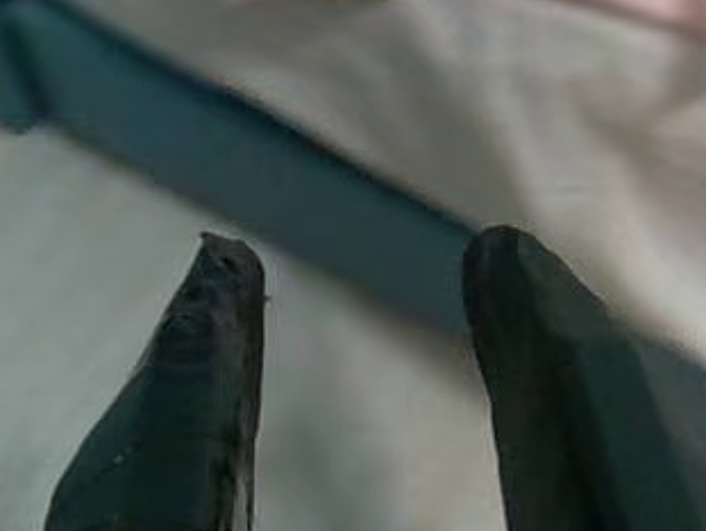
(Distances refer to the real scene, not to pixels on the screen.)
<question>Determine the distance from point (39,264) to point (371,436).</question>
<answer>approx. 13.4 inches</answer>
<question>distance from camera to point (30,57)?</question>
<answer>approx. 30.5 inches</answer>
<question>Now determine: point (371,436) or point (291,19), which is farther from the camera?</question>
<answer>point (371,436)</answer>
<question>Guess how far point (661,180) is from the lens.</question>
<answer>approx. 19.2 inches</answer>
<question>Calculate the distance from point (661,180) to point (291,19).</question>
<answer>approx. 8.4 inches</answer>
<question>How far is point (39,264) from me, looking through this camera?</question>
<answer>approx. 33.2 inches</answer>
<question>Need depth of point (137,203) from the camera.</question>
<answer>approx. 34.4 inches</answer>
